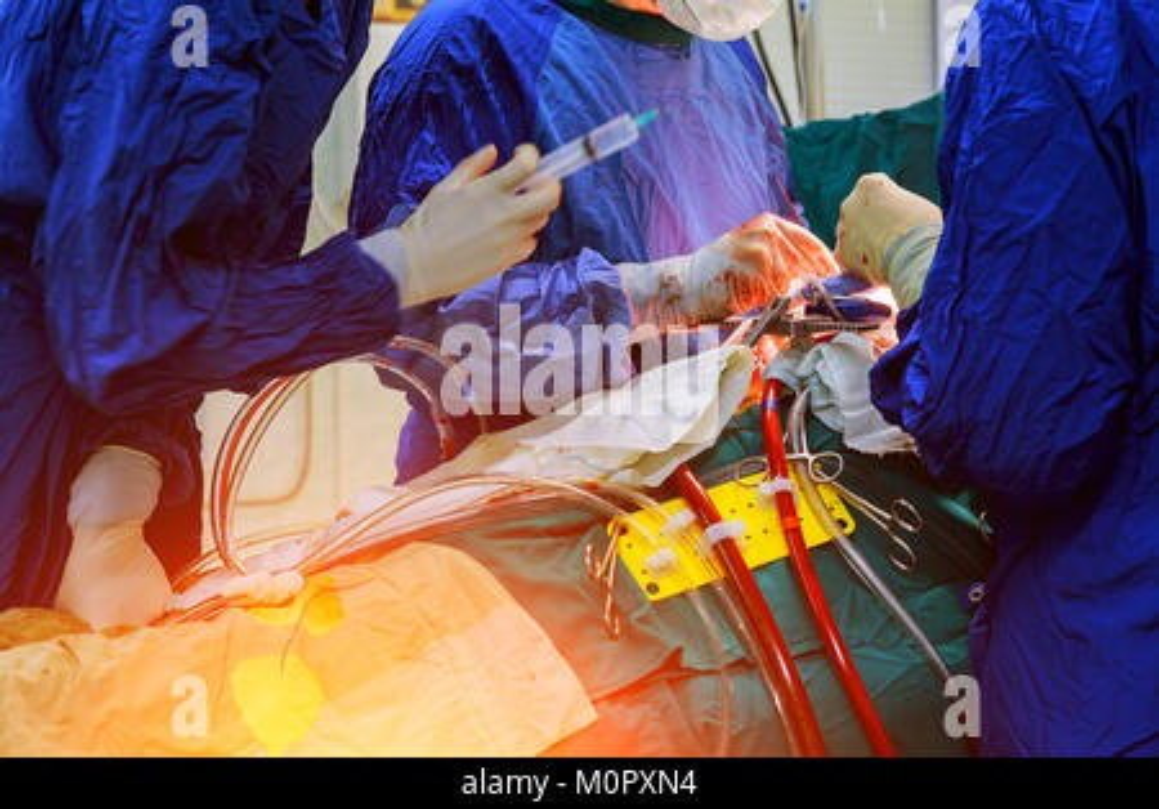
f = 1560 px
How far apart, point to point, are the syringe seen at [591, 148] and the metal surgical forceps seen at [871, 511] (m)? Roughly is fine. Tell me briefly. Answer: 0.5 m
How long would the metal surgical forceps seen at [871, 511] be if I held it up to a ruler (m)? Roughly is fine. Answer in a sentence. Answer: It's 0.2 m long.
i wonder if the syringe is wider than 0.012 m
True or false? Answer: true
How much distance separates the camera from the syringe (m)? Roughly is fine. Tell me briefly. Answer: Depth: 1.6 m.
